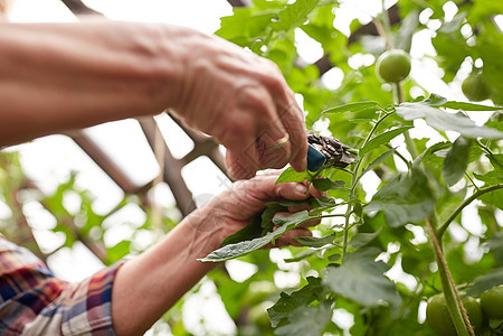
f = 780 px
Tell me which of the green tomato at (394,66) and the green leaf at (258,241) sits nearer to the lens.

The green leaf

Any idea how far the green tomato at (394,66) is from the green leaf at (258,241)?

About 35.1 centimeters

Which one is less deep in the scene, pixel (397,67) or pixel (269,75)?

Pixel (269,75)

I need the actual distance from pixel (234,72) to pixel (56,56), not the on-screen one.

About 17.0 centimeters

For this image, is pixel (56,56) less than 35 centimeters away from the camera? (Y/N)

N

Work out how far pixel (234,72) is from the camera's viewpoint.

About 77.2 centimeters

